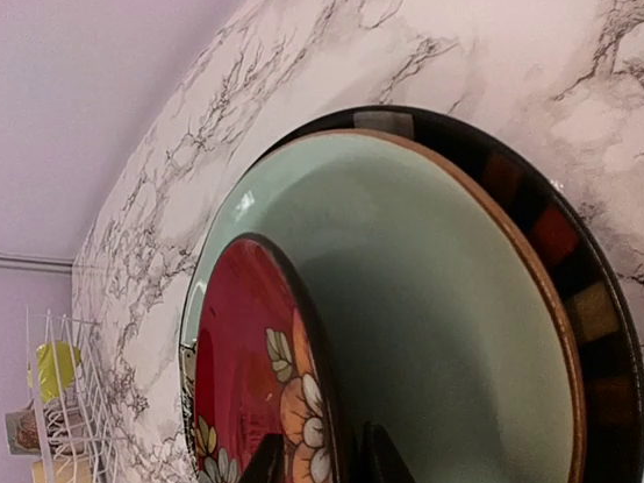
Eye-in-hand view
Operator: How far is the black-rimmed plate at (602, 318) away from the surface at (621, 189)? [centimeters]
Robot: 5.7
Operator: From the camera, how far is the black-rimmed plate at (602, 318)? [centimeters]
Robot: 7.1
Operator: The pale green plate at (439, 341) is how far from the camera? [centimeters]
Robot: 11.3
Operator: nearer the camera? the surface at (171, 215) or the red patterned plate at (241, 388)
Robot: red patterned plate at (241, 388)
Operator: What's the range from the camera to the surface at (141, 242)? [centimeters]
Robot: 41.6
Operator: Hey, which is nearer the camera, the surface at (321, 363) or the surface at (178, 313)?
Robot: surface at (321, 363)
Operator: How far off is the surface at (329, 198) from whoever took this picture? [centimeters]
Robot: 14.1
